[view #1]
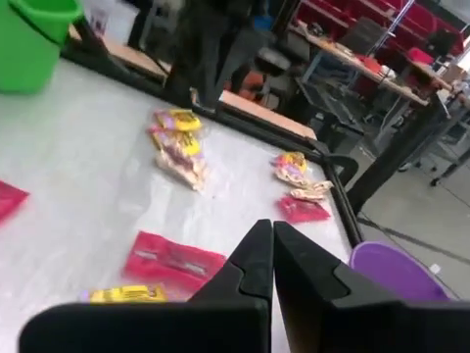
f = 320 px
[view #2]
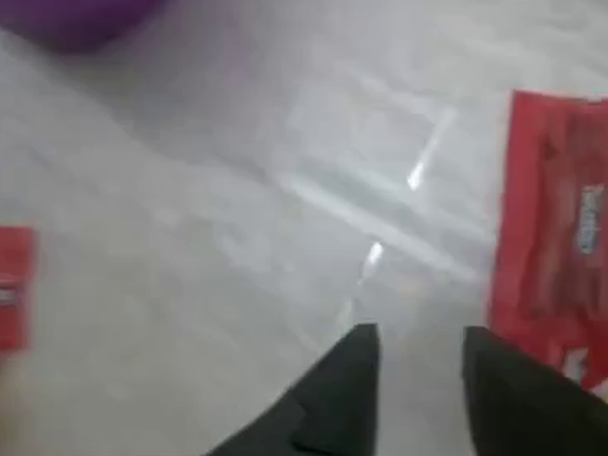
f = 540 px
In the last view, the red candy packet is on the right.
